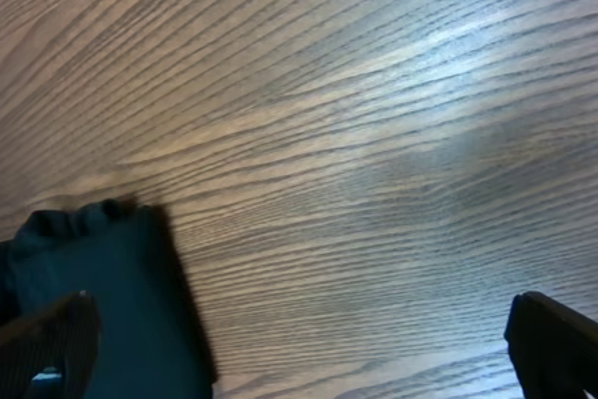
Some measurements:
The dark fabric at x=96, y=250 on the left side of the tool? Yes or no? yes
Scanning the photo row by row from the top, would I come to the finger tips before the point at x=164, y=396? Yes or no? Yes.
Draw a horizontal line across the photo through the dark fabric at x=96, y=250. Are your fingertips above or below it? In the photo, the fingertips are below the dark fabric at x=96, y=250.
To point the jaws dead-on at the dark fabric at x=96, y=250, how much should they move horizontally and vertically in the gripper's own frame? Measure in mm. Shift 127 millimeters left and 95 millimeters down.
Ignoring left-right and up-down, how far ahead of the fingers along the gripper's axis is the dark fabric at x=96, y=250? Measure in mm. The dark fabric at x=96, y=250 is 147 millimeters ahead.
